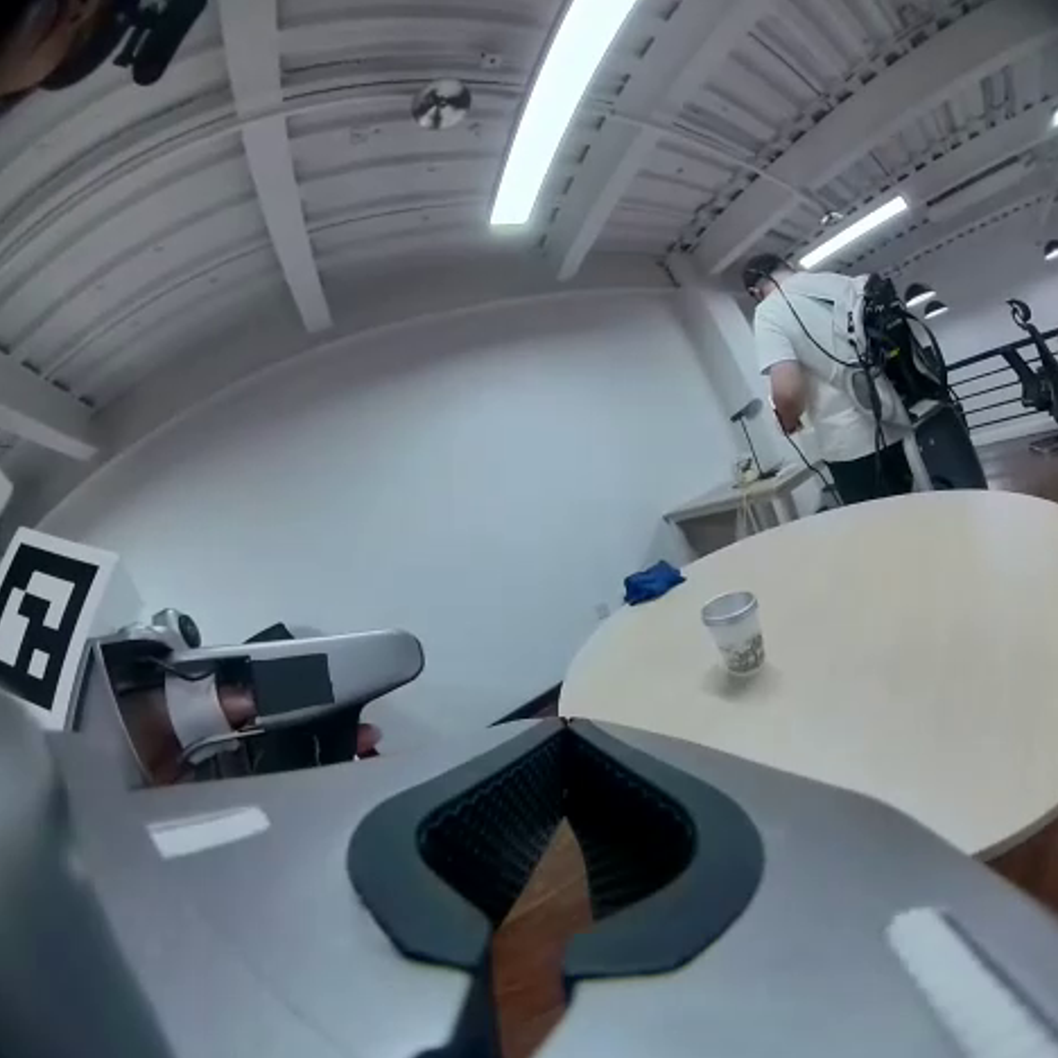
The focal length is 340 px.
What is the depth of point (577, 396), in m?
2.118
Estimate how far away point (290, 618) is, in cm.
148.7
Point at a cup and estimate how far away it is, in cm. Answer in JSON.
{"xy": [733, 634], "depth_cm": 37.9}
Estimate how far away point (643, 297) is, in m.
2.358
